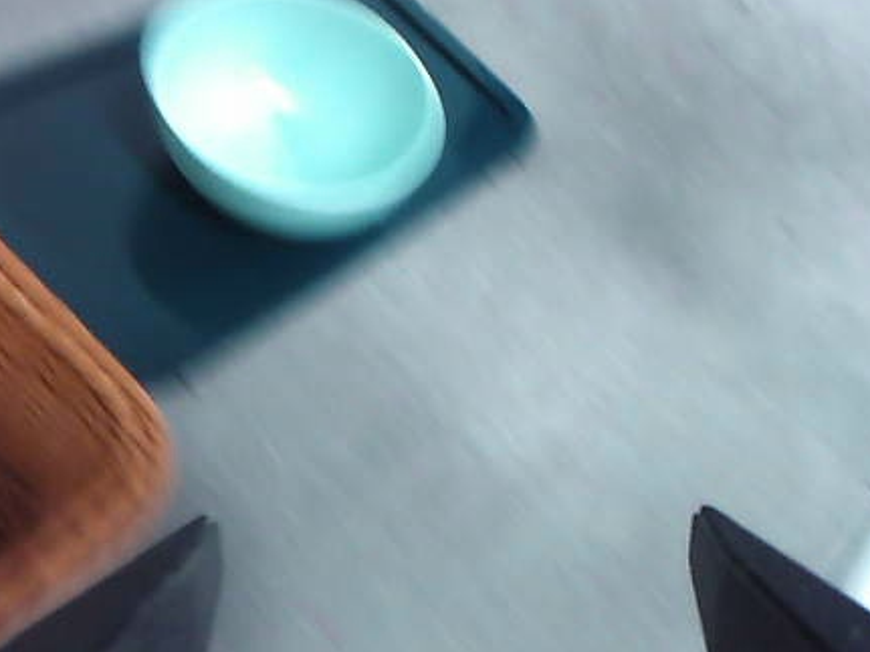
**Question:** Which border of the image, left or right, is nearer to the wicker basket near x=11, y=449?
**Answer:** left

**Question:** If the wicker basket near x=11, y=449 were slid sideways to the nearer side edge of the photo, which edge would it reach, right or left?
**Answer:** left

